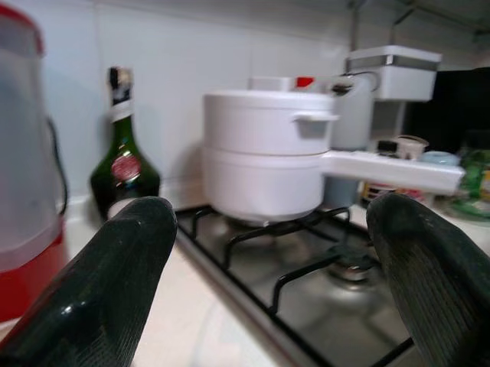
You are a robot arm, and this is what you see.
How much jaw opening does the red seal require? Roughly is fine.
4 centimeters.
